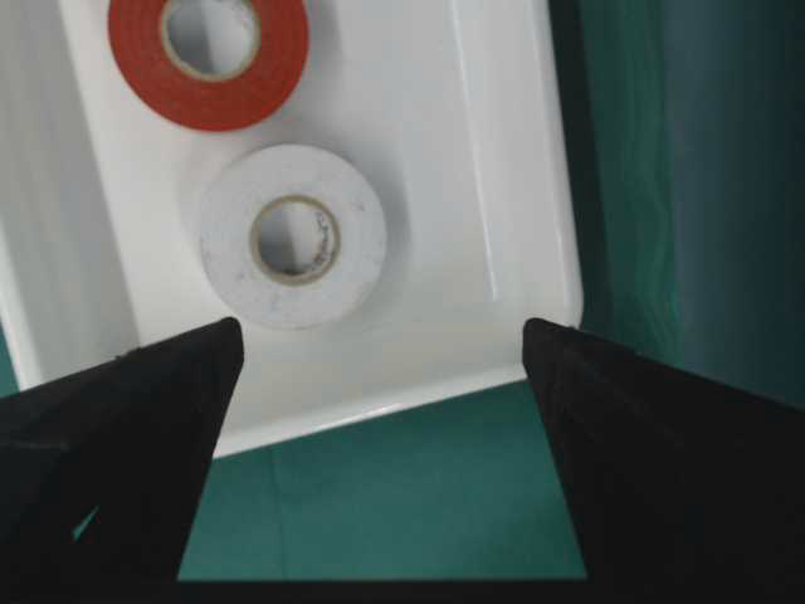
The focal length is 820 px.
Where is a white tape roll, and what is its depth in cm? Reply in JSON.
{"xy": [292, 225], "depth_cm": 33.2}
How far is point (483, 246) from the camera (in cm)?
36.5
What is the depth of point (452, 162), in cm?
35.4
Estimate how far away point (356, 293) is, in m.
0.336
